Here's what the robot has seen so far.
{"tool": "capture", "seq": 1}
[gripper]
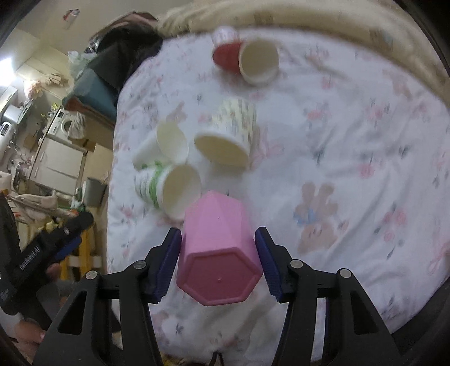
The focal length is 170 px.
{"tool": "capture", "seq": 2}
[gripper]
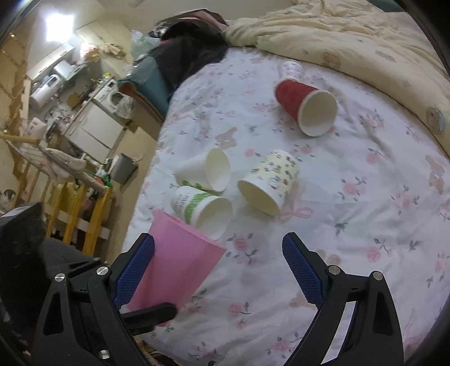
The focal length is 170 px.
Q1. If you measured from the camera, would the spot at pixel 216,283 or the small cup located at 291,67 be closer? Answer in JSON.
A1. {"value": "spot at pixel 216,283"}

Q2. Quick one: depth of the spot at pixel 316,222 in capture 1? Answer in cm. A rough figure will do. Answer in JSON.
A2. {"value_cm": 16}

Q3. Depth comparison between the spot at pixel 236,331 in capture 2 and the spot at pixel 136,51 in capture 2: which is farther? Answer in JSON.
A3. {"value": "spot at pixel 136,51 in capture 2"}

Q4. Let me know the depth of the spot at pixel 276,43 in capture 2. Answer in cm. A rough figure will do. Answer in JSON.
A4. {"value_cm": 40}

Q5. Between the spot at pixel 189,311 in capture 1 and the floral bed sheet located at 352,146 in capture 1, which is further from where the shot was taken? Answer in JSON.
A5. {"value": "spot at pixel 189,311 in capture 1"}

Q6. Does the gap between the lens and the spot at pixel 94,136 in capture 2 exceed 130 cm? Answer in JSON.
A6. {"value": true}

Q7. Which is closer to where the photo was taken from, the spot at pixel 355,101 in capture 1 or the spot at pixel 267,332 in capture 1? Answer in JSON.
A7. {"value": "spot at pixel 267,332 in capture 1"}

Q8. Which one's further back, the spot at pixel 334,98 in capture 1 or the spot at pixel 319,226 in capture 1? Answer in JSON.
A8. {"value": "spot at pixel 334,98 in capture 1"}

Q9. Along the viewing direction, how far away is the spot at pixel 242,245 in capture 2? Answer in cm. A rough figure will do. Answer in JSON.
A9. {"value_cm": 24}

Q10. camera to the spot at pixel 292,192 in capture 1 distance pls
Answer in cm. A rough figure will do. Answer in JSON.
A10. {"value_cm": 18}

